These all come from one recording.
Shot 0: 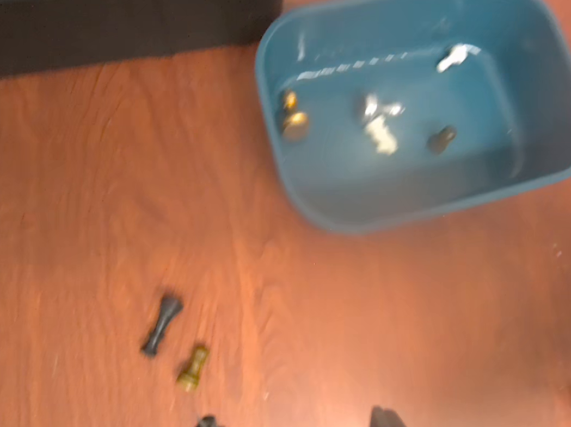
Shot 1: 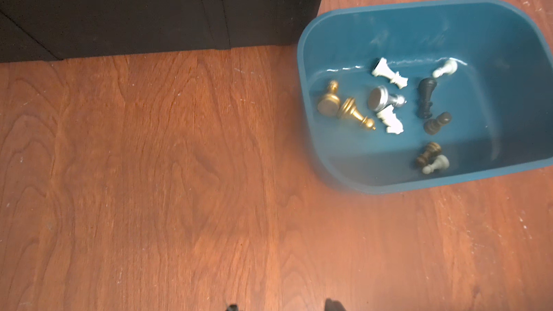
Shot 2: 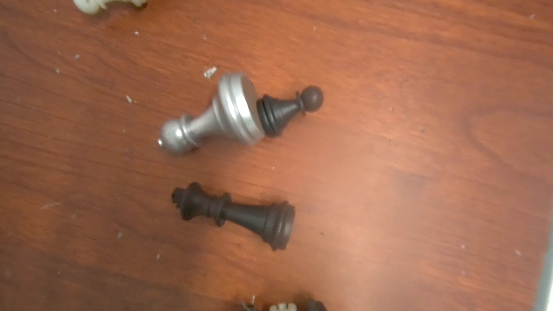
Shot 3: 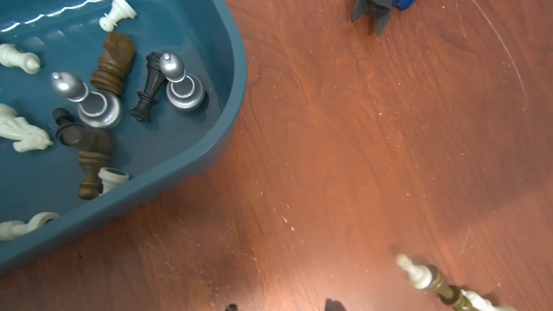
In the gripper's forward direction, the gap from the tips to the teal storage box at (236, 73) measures 5.6 centimeters.
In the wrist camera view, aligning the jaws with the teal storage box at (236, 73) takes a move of 2.4 centimeters left and 7.9 centimeters up.
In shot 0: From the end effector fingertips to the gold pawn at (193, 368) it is 20.0 centimeters.
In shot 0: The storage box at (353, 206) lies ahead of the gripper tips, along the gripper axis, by 21.6 centimeters.
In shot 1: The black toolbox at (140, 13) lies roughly 25.7 centimeters from the fingertips.
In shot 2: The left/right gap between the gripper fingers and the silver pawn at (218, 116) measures 2.5 centimeters left.
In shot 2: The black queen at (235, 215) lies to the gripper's left.
